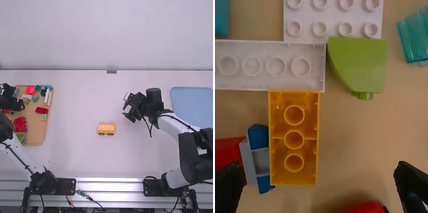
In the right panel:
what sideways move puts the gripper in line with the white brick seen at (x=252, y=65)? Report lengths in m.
0.04 left
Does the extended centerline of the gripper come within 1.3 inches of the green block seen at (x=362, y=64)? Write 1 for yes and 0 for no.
0
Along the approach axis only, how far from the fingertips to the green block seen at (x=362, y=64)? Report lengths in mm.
26
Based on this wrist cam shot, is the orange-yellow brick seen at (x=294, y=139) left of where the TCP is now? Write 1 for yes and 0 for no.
1
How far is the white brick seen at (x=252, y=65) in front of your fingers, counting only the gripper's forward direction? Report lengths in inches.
2
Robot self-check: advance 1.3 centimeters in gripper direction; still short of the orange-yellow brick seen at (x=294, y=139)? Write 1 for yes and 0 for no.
1
